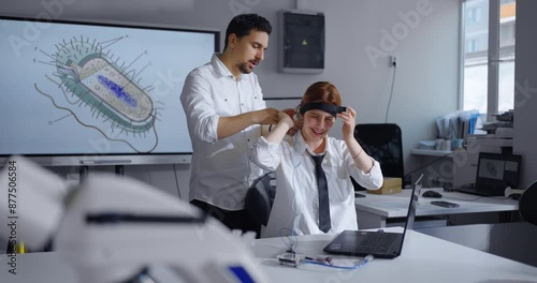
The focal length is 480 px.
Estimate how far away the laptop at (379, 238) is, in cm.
160.2
